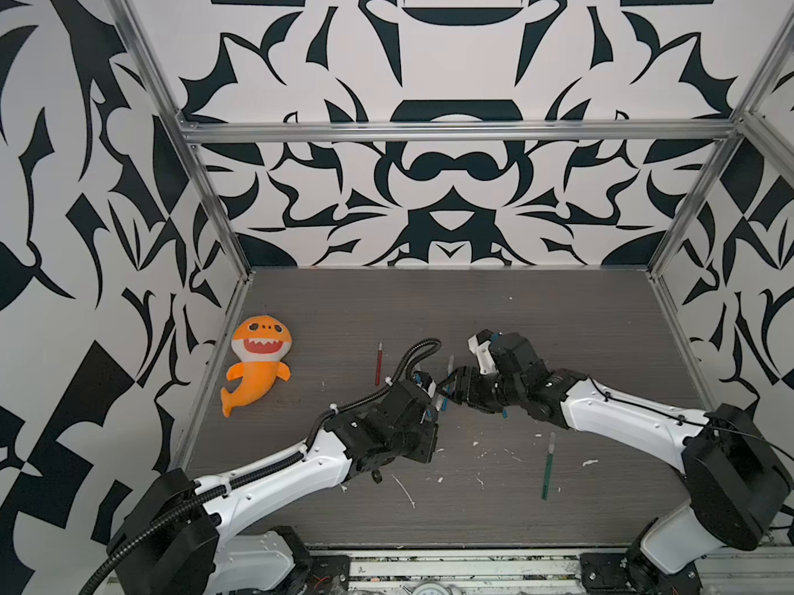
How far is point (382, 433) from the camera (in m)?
0.631
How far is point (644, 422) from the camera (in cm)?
52.5
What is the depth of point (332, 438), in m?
0.573
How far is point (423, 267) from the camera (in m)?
1.273
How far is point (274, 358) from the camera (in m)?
0.982
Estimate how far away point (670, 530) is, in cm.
58.4
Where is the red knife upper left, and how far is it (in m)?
(377, 373), 1.012 m
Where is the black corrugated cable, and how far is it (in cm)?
(302, 452), 52.0 cm
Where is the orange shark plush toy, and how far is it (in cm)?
(260, 343), 96.6 cm
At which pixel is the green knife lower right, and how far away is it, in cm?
(550, 456), 89.4 cm
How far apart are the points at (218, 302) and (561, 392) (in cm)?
93.0
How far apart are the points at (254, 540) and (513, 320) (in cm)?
75.8
